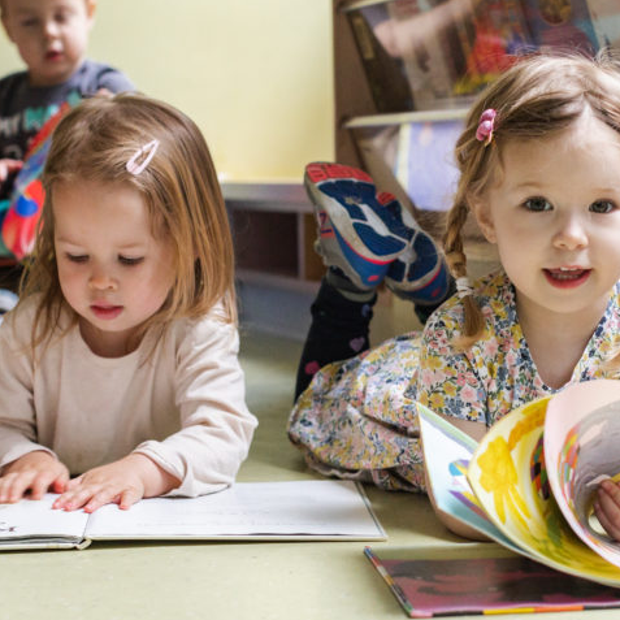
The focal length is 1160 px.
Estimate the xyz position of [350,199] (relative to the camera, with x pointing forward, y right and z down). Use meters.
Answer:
(1.69, 0.06, -0.16)

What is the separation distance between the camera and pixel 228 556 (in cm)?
115

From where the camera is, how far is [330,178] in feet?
5.63

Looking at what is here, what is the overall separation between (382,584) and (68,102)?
1945mm

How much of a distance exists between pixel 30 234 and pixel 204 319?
1.12 meters

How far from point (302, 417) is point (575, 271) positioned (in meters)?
0.56

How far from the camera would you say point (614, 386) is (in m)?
1.05

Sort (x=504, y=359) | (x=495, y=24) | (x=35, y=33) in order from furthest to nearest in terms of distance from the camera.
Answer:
1. (x=35, y=33)
2. (x=495, y=24)
3. (x=504, y=359)

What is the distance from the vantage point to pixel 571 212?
1.19 metres

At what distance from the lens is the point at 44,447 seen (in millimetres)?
1447

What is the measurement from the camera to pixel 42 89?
9.16 feet

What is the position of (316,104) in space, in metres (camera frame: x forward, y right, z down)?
(3.73, 0.02, -0.66)

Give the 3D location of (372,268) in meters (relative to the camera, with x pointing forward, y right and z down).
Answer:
(1.66, 0.09, -0.06)

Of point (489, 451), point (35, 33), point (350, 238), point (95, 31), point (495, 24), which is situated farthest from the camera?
point (95, 31)

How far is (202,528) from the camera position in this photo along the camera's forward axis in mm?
1206

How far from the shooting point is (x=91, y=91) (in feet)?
9.06

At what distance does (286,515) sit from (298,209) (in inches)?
79.3

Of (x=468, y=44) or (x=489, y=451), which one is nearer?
(x=489, y=451)

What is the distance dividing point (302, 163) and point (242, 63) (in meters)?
0.37

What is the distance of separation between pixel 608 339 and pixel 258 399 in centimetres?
102

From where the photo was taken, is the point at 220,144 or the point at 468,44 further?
the point at 220,144

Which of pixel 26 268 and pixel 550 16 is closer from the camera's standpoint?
pixel 26 268

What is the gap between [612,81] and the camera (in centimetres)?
124
